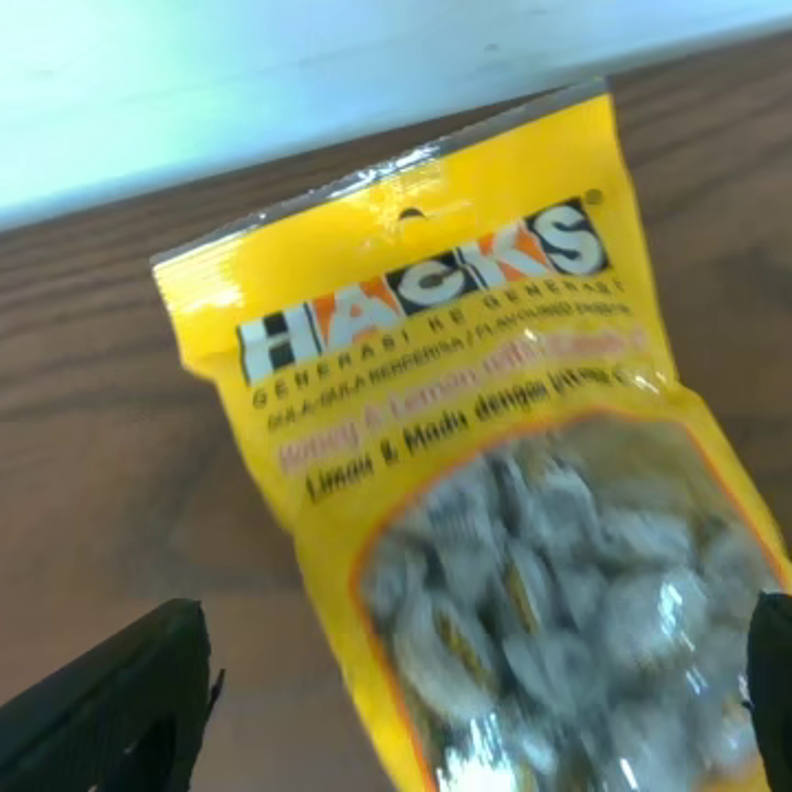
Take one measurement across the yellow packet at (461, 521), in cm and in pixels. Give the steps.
True size ≈ 9.5 cm
Endpoints: (309, 589), (707, 413)
Size in pixels = sqrt((707 - 309)^2 + (589 - 413)^2) = 435 px
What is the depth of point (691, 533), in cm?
14.6
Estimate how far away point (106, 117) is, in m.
0.181
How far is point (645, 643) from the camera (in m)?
0.139
